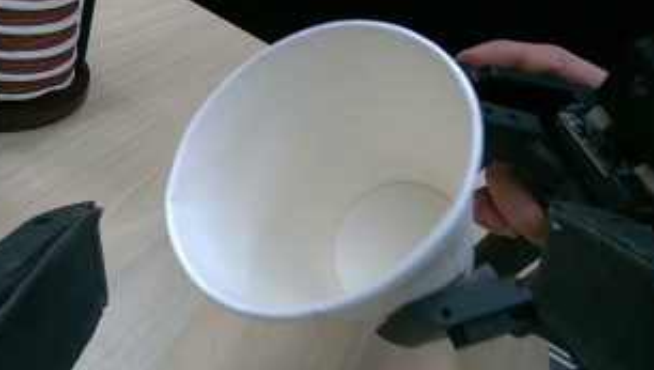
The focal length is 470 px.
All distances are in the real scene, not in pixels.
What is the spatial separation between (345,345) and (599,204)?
0.444 feet

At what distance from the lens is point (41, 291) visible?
0.064 meters

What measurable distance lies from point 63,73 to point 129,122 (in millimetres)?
49

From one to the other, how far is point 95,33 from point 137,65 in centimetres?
4.9

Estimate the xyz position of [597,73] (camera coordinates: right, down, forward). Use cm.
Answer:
(11.4, -4.7, 20.6)

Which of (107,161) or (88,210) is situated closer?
(88,210)

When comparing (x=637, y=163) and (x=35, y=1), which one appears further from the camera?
(x=35, y=1)

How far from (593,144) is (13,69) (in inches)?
10.74

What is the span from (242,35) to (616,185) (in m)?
0.364

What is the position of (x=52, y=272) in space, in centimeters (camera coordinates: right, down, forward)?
(-4.2, 1.3, 6.7)

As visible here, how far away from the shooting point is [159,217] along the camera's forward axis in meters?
0.250

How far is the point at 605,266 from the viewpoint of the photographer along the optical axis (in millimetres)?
77

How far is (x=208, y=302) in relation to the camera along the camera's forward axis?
0.225m

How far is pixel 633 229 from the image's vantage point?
8.0 centimetres

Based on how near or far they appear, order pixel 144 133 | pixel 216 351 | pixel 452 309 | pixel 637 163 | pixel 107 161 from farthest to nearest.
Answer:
pixel 144 133, pixel 107 161, pixel 216 351, pixel 637 163, pixel 452 309

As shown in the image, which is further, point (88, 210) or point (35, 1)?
point (35, 1)

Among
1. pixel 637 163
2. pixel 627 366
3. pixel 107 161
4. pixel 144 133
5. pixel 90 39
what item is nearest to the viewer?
pixel 627 366

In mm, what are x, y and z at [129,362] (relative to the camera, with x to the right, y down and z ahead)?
(-84, 75, 189)

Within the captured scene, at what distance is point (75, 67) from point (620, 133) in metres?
0.292

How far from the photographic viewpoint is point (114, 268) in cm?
21.6

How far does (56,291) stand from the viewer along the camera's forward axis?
6.9 cm

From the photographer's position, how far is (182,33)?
1.332ft

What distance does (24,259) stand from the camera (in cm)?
6.3
